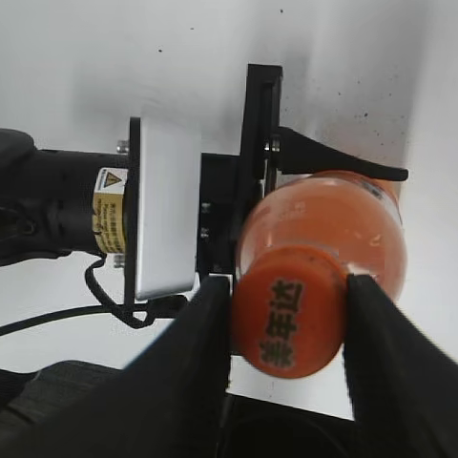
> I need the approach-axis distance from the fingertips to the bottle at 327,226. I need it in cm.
Approximately 3 cm.
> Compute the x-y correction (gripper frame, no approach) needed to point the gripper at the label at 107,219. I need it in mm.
Move the gripper 87 mm left and 24 mm down.
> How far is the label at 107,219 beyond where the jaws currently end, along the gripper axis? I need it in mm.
Close to 108 mm.
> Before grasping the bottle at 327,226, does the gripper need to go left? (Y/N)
N
